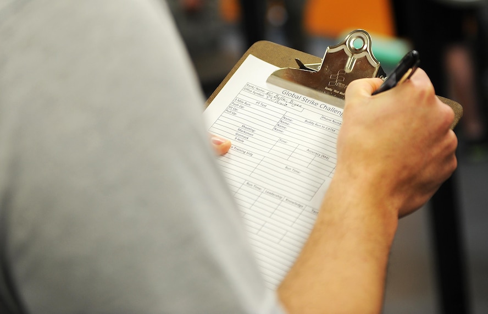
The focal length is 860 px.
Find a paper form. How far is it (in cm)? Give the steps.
Location: (275, 160)
Endpoints: (260, 60), (278, 284)
Apparent size = sqrt((278 - 260)**2 + (284 - 60)**2) = 225 px
True size ~ 20.6 cm
Distance = focal length * true size / apparent size = 860 * 20.6 / 225 = 78.7 cm
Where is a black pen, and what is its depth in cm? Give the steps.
Location: (401, 71)
Endpoints: (371, 94), (418, 54)
Apparent size = sqrt((418 - 371)**2 + (94 - 54)**2) = 62 px
True size ~ 5.3 cm
Distance = focal length * true size / apparent size = 860 * 5.3 / 62 = 73.5 cm
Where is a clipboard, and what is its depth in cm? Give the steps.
Location: (320, 69)
Endpoints: (238, 62), (460, 106)
Apparent size = sqrt((460 - 238)**2 + (106 - 62)**2) = 226 px
True size ~ 22.0 cm
Distance = focal length * true size / apparent size = 860 * 22.0 / 226 = 83.7 cm
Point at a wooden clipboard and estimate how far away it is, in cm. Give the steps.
Location: (289, 60)
Endpoints: (243, 56), (460, 106)
Apparent size = sqrt((460 - 243)**2 + (106 - 56)**2) = 223 px
True size ~ 22.8 cm
Distance = focal length * true size / apparent size = 860 * 22.8 / 223 = 87.9 cm
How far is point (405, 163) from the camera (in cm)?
74.5
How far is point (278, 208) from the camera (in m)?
0.752
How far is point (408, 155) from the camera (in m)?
0.748
